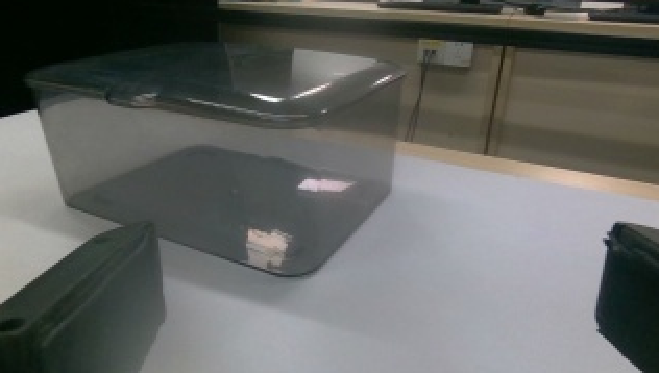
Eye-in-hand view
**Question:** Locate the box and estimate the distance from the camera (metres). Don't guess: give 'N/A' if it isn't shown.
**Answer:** 220,144, 0.251 m

